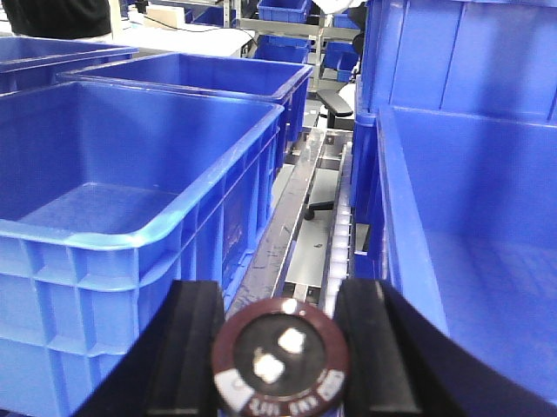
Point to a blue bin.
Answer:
(130, 234)

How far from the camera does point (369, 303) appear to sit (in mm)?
99

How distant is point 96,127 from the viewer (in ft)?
2.07

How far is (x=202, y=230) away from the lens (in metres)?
0.30

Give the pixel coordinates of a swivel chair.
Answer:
(335, 101)

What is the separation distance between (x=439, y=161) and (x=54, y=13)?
151.6cm

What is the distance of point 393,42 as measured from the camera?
53.3 centimetres

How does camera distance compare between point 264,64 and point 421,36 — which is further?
point 264,64

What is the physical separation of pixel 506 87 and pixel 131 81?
49.1 cm

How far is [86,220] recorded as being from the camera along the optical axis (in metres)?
0.58

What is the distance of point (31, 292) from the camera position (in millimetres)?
232

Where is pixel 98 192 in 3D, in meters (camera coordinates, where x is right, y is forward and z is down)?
(-0.267, 0.648, -0.002)

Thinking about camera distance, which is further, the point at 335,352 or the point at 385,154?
the point at 385,154

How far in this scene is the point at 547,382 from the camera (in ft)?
1.22

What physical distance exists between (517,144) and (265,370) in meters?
0.54

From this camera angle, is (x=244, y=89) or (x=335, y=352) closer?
(x=335, y=352)

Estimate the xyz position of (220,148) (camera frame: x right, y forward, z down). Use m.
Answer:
(-0.082, 0.618, -0.065)

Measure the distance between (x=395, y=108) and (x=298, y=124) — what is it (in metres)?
0.39

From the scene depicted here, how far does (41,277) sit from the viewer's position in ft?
0.73
